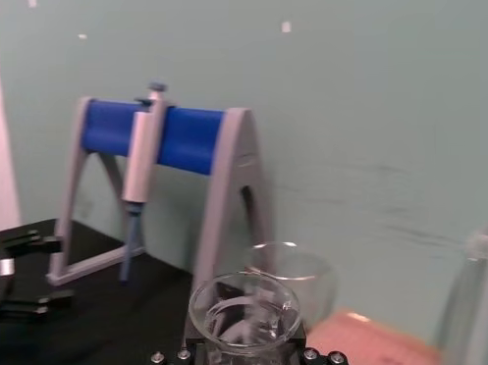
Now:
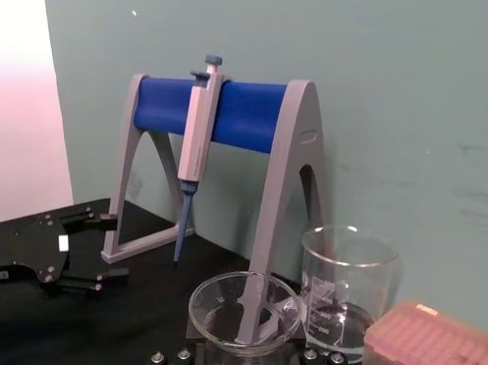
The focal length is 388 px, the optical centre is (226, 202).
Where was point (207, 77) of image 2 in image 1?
[151, 102]
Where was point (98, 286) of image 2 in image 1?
[43, 309]
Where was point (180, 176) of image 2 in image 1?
[124, 197]
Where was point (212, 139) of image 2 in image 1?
[158, 162]
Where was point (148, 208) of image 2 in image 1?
[100, 229]
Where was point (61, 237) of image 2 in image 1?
[1, 262]
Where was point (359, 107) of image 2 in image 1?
[294, 132]
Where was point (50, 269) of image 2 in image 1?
out of view
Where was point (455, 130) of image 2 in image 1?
[375, 153]
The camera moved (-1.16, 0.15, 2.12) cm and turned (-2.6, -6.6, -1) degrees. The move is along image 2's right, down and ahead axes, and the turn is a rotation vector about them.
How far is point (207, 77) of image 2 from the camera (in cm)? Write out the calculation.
In image 1: (151, 102)
Lens distortion: small
Without the rotation = (151, 102) rotated by (2.6, 6.6, 1) degrees = (198, 84)
Shift in x = 198 - 207 = -9 px, too small to triangulate
Estimated depth ≈ 40.8 cm
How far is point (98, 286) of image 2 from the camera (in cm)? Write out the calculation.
In image 1: (43, 309)
Lens distortion: small
Without the rotation = (43, 309) rotated by (2.6, 6.6, 1) degrees = (95, 283)
Shift in x = 95 - 98 = -3 px, too small to triangulate
Estimated depth ≈ 33.8 cm
